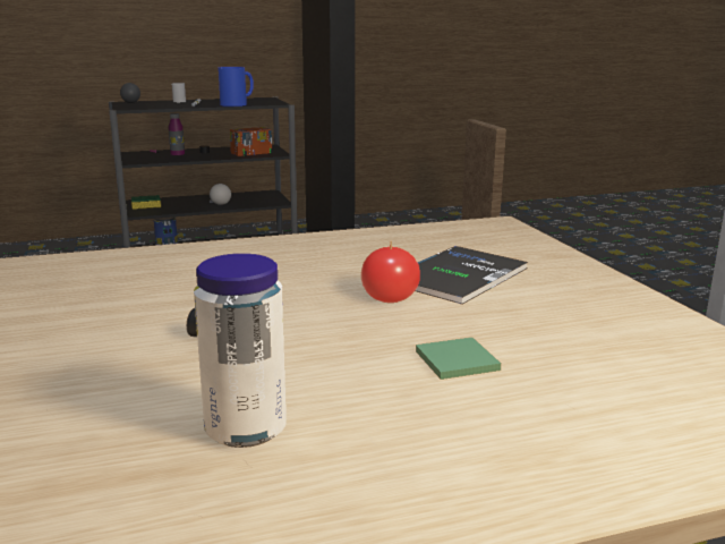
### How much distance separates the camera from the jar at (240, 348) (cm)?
57.8

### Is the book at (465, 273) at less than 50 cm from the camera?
Nope.

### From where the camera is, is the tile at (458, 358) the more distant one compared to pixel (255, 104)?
Nope.

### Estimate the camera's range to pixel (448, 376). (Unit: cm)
73.2

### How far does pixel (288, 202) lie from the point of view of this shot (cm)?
249.5

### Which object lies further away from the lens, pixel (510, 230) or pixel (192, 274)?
pixel (510, 230)

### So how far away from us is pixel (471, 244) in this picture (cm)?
116.1

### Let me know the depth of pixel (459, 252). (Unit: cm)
108.9

